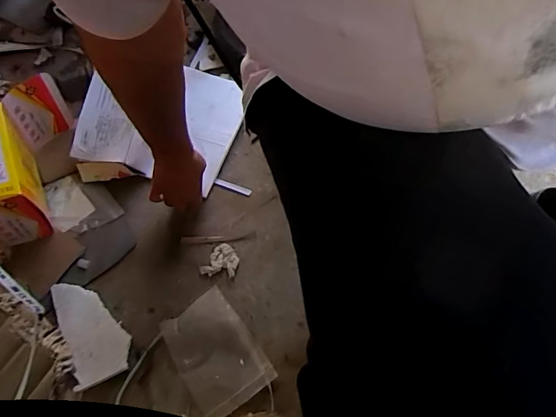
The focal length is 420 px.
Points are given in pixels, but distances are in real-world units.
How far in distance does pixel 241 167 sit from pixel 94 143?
26.6 centimetres

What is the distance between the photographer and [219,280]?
69.3cm

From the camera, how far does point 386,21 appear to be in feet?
0.481

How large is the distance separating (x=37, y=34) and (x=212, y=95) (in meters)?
0.474

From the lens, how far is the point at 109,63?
387 mm

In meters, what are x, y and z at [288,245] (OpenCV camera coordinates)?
(0.017, 0.064, 0.721)

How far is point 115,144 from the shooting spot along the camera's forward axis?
2.449 ft

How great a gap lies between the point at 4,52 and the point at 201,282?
2.401ft

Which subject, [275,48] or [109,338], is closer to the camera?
[275,48]

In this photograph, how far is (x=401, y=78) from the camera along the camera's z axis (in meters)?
0.165

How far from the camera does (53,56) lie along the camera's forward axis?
949mm

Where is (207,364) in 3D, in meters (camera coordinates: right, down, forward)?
(-0.106, 0.233, 0.626)

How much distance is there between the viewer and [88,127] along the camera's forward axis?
29.72 inches

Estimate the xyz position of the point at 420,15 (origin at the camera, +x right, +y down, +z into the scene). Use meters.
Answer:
(0.048, -0.066, 0.142)

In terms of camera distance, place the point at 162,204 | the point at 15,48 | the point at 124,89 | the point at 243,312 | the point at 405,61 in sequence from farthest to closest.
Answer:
the point at 15,48, the point at 162,204, the point at 243,312, the point at 124,89, the point at 405,61

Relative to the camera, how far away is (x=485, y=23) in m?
0.142

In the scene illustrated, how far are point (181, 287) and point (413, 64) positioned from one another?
1.986 feet

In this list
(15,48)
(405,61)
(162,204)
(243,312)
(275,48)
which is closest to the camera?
(405,61)

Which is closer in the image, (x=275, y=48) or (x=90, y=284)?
(x=275, y=48)

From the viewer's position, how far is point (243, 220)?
747mm

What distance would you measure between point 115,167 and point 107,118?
91 mm

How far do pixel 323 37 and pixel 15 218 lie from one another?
2.117 ft

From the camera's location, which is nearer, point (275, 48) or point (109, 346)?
point (275, 48)
